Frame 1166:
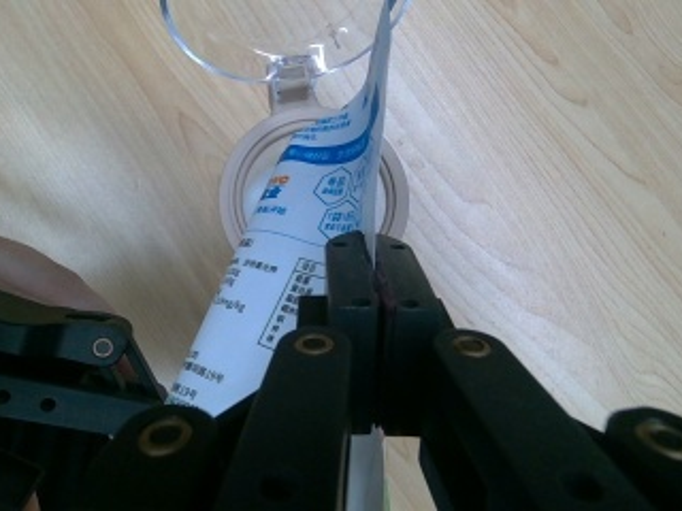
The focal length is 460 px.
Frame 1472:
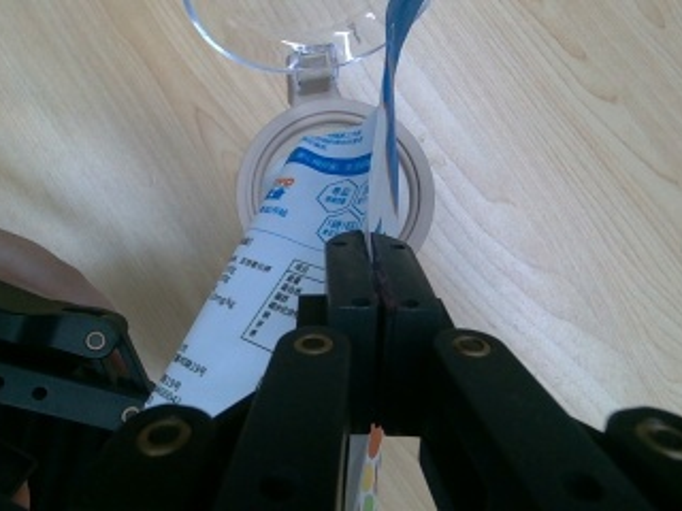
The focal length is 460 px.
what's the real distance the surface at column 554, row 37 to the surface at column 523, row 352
Approximately 200 mm.
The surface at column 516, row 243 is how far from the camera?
Approximately 284 mm.
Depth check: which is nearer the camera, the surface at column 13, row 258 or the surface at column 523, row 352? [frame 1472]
The surface at column 13, row 258.
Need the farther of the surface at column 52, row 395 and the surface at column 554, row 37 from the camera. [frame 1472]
The surface at column 554, row 37.
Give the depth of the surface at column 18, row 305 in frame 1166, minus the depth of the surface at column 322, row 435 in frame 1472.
58 mm.
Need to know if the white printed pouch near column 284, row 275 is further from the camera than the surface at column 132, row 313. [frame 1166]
No.
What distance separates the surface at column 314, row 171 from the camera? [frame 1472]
Approximately 158 mm.
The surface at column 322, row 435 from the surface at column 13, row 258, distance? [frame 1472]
Approximately 149 mm.
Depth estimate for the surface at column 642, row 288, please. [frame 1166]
Approximately 303 mm.
